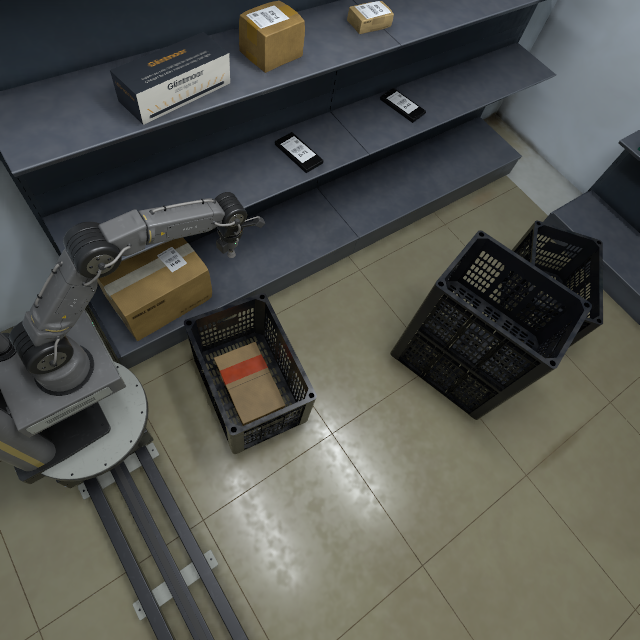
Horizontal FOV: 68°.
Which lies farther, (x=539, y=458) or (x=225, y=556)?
(x=539, y=458)

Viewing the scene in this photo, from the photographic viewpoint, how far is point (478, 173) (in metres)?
2.63

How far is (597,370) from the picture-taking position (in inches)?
91.31

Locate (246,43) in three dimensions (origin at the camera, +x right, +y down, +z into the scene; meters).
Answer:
(-0.211, -0.795, 1.370)

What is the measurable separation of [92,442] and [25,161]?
36.88 inches

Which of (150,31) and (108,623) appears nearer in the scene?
(150,31)

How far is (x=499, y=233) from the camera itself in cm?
264.8

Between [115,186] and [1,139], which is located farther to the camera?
[115,186]

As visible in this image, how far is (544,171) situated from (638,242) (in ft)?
2.31

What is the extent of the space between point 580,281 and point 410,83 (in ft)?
4.12

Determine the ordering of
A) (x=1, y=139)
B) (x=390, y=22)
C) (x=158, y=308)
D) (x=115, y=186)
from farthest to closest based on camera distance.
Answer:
(x=158, y=308) → (x=115, y=186) → (x=390, y=22) → (x=1, y=139)

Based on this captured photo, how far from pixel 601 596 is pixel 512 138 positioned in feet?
8.30

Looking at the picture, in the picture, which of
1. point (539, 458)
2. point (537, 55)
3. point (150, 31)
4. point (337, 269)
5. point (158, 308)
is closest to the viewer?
point (150, 31)

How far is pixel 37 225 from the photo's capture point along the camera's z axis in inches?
67.02

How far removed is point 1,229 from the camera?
1.63 meters

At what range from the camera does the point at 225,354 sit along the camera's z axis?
2.03 meters

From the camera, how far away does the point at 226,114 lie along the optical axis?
5.635 feet

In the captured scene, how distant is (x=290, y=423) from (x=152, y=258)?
2.812 ft

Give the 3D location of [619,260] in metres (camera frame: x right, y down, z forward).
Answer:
(1.559, -0.310, 2.482)

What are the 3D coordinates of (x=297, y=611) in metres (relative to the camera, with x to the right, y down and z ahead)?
(-0.080, 1.035, 1.693)

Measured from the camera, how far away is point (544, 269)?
8.344 ft

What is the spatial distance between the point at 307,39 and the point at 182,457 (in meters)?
1.55

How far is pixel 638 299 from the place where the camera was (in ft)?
7.92
